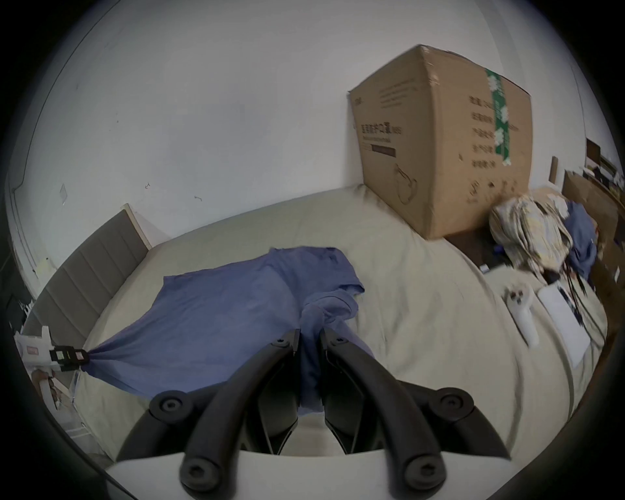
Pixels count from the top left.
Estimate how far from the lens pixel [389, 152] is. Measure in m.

about 0.524 m

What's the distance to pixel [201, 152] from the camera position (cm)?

about 77.4 cm

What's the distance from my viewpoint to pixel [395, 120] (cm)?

about 41.0 cm

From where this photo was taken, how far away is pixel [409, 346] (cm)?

about 24.2 cm

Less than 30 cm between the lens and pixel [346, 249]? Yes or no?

no

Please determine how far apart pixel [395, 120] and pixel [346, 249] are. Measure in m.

about 0.404 m

